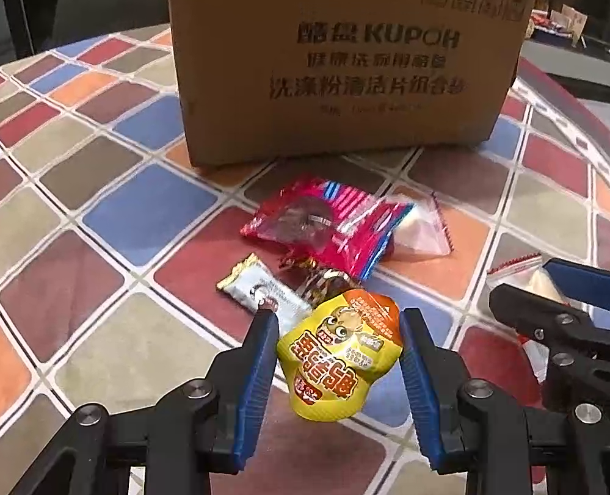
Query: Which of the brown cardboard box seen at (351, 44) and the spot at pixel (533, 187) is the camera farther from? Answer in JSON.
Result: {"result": "spot at pixel (533, 187)"}
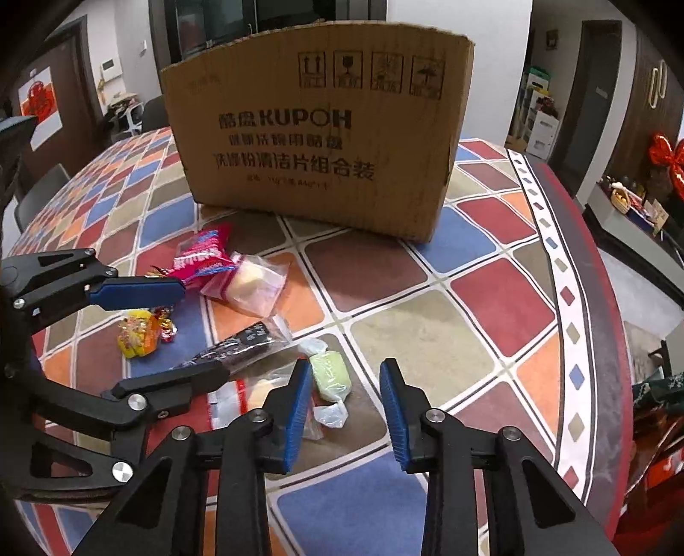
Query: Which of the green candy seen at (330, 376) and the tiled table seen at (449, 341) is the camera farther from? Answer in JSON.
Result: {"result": "tiled table"}
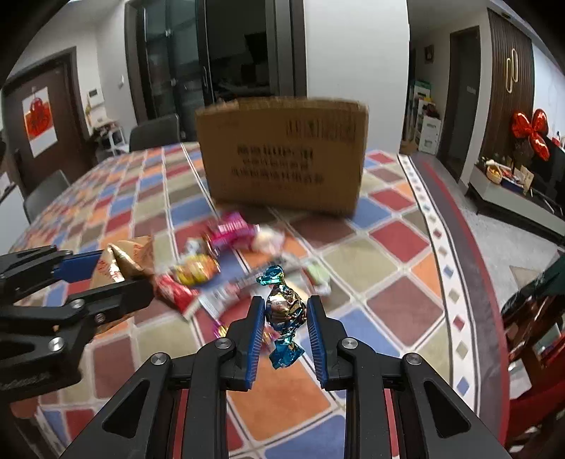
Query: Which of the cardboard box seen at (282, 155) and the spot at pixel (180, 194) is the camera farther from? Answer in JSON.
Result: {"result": "spot at pixel (180, 194)"}
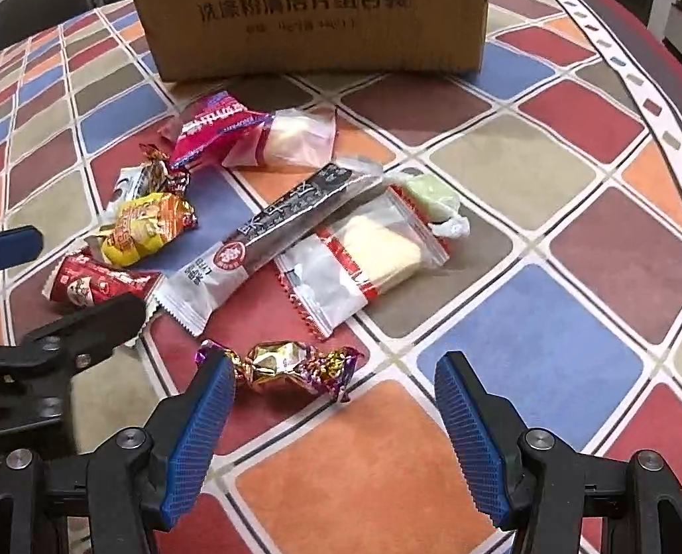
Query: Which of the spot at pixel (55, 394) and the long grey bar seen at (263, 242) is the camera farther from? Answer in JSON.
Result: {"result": "long grey bar seen at (263, 242)"}
